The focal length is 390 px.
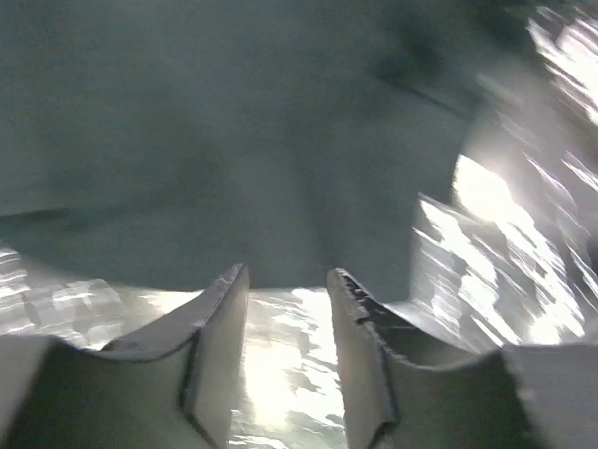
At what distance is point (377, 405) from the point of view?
0.237ft

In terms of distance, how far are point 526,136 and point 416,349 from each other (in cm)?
32.7

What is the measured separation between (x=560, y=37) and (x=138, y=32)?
345mm

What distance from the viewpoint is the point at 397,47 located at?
0.314 metres

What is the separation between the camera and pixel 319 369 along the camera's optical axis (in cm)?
33.5

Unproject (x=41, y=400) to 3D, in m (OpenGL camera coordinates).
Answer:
(-0.024, -0.017, -0.035)

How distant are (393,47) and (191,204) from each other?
0.206m

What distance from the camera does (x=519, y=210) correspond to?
342 millimetres

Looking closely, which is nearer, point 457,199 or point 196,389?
point 196,389

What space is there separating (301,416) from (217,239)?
0.173m

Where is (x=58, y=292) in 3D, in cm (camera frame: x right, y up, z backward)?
(-19.2, -5.4, -30.2)

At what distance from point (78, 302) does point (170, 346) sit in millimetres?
280

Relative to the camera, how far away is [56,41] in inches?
11.14

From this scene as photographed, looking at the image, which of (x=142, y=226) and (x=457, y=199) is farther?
(x=457, y=199)

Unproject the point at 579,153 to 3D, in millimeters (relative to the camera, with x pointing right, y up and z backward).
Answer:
(248, 63, -343)

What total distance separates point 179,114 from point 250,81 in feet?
0.201

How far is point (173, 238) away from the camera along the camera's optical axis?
0.309 m

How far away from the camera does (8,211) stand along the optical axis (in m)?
0.291

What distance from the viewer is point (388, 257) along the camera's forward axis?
0.332 metres

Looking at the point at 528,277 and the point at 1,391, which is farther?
the point at 528,277

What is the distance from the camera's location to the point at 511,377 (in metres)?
0.035

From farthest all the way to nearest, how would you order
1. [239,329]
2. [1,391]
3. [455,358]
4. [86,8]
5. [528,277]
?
[528,277] > [86,8] > [239,329] > [455,358] > [1,391]

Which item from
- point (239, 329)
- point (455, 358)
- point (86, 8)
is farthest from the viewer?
point (86, 8)
